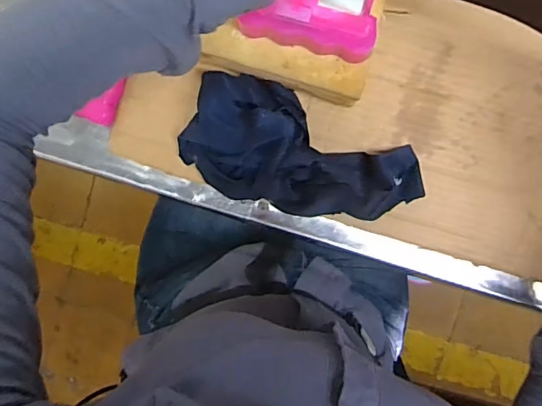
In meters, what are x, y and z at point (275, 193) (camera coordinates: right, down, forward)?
(0.005, -0.009, 0.506)

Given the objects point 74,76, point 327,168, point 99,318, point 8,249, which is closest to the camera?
point 8,249

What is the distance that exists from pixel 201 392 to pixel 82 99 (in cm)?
20.2

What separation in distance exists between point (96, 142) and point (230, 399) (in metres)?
0.35

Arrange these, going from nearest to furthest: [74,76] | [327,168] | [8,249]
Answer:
[8,249]
[74,76]
[327,168]

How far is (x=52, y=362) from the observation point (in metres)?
1.29

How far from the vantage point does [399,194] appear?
0.49m

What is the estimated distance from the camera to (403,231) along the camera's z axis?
1.690 ft

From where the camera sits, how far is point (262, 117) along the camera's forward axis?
464 millimetres

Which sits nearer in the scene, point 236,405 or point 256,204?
point 236,405

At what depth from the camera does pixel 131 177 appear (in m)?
0.52

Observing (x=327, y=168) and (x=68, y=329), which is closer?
(x=327, y=168)

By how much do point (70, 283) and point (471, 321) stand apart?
3.332ft

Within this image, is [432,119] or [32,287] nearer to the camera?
[32,287]

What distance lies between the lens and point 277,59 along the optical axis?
1.334 ft

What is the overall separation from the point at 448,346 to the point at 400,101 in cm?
91.2

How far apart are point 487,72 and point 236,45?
25.4cm

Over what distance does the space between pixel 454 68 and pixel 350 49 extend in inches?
6.66

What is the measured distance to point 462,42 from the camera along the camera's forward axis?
48.6cm

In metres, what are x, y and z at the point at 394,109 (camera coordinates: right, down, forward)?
(0.124, -0.094, 0.497)

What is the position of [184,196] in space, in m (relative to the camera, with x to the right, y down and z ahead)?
(-0.092, -0.007, 0.525)

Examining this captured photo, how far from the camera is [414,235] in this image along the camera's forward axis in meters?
0.52

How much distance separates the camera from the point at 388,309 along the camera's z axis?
2.099ft
